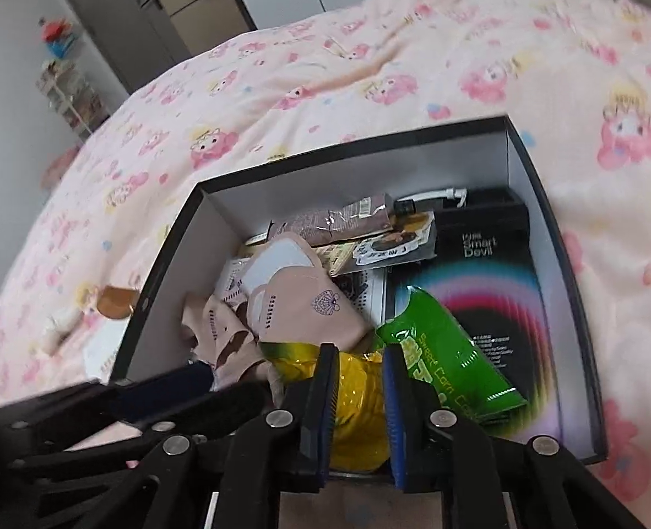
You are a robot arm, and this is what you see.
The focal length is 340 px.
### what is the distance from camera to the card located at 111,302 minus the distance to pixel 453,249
0.199 meters

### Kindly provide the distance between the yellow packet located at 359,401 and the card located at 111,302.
0.449 meters

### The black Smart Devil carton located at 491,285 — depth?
0.212 meters

